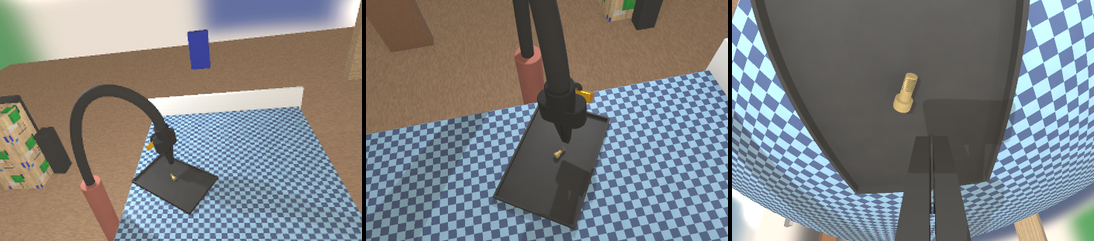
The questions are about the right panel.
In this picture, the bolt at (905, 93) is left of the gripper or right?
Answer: I'm going with left.
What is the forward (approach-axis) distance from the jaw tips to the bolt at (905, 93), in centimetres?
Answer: 5.6 centimetres forward.
